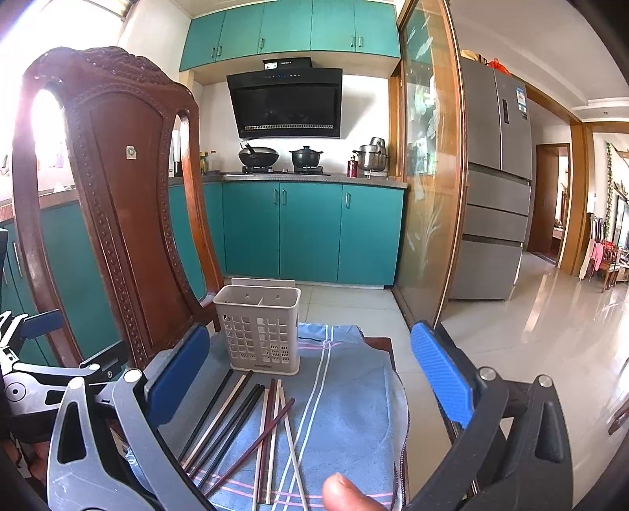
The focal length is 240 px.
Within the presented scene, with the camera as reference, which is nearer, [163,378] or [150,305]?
[163,378]

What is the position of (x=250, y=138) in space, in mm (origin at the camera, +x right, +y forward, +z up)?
(-527, 1886, 1016)

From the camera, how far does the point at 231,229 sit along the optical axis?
1.675 metres

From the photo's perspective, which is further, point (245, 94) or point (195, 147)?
point (245, 94)

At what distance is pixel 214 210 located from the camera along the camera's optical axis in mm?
1508

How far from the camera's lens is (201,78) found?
161.4 cm

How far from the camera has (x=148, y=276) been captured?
1.055ft

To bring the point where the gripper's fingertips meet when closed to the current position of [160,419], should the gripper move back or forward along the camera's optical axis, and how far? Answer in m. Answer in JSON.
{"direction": "back", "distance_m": 0.070}

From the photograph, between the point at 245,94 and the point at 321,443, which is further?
the point at 245,94

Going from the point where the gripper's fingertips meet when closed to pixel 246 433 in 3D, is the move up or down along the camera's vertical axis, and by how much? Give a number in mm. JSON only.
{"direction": "down", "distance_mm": 228}

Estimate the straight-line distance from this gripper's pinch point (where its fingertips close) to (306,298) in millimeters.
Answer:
1471

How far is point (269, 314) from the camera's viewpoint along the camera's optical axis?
14.55 inches

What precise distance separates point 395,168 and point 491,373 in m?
1.942

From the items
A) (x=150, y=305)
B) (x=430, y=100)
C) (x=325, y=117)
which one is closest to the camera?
(x=150, y=305)

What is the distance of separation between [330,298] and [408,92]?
158.9 centimetres

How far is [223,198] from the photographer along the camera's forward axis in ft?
5.294

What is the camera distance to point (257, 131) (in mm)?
1847

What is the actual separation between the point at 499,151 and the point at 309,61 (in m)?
1.555

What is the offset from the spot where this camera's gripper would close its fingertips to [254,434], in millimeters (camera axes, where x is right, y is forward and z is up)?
(-84, 149, -229)

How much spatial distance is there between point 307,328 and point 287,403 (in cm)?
20.6

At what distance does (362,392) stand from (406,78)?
1.930 m

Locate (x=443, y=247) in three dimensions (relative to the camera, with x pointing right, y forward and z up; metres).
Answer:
(0.578, 0.945, 0.032)

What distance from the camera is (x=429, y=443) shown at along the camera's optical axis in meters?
0.573

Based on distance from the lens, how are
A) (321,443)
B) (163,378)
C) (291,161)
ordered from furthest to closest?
(291,161)
(321,443)
(163,378)

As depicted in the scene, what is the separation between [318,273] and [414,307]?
2.352 feet

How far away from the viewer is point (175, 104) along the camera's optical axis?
1.194 feet

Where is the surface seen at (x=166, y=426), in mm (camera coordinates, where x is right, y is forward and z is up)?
(-222, 251, -264)
